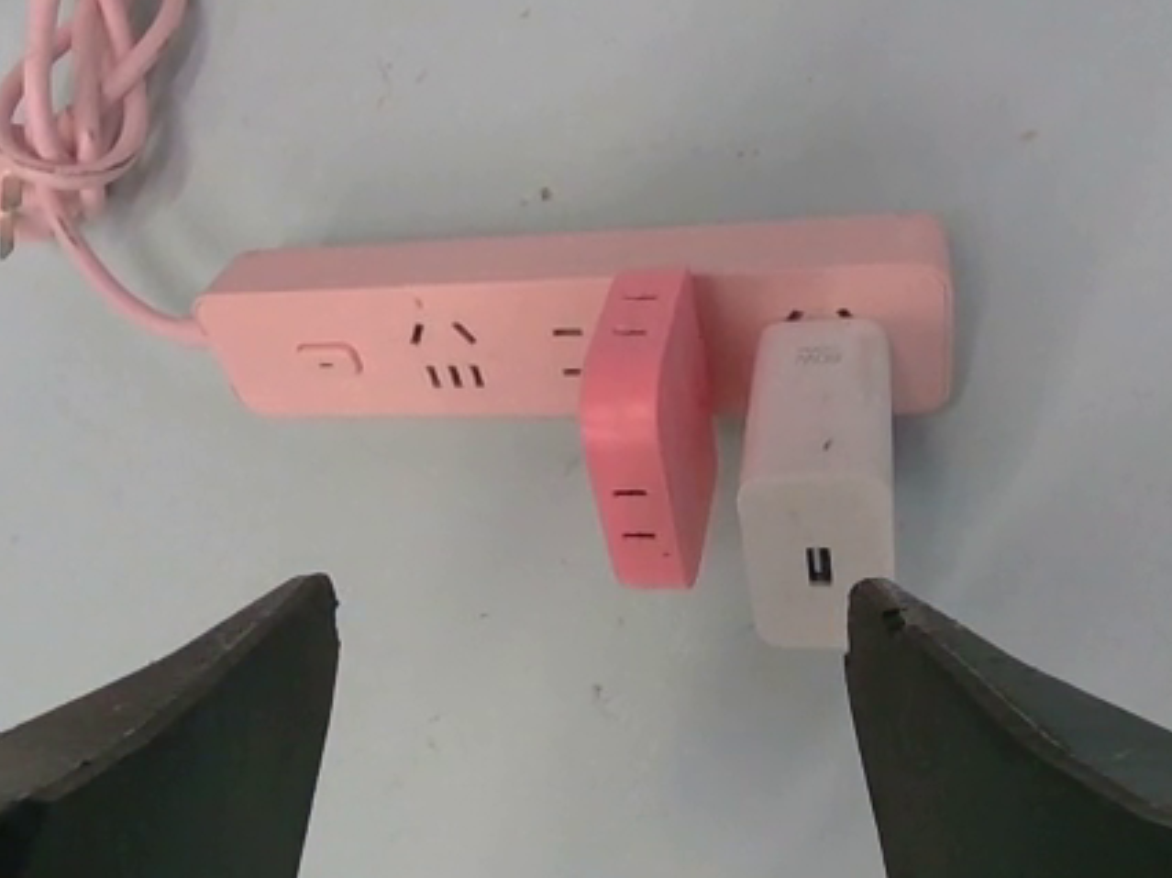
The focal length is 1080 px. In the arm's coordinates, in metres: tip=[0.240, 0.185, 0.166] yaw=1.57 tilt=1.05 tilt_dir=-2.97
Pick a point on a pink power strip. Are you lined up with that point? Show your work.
Pink power strip: pixel (466, 328)
Spot straight below the gripper: (759, 608)
Offset right in the picture ≈ -0.069 m
Offset up in the picture ≈ 0.074 m
Picture right, in the arm's axes = (cos(yaw), sin(yaw)) = (cos(1.57), sin(1.57)) = (0.001, 1.000)
Picture up, in the arm's axes = (-sin(yaw), cos(yaw)) = (-1.000, 0.001)
Move = offset right × picture right + offset up × picture up = -0.069 × (0.001, 1.000) + 0.074 × (-1.000, 0.001) = (-0.074, -0.069) m
New position = tip + move = (0.240, 0.185) + (-0.074, -0.069) = (0.166, 0.116) m
Length of the move = √((-0.074)² + (-0.069)²) = 0.101 m
Lined up (within 0.02 m)? 0.101 ≥ 0.02, so no
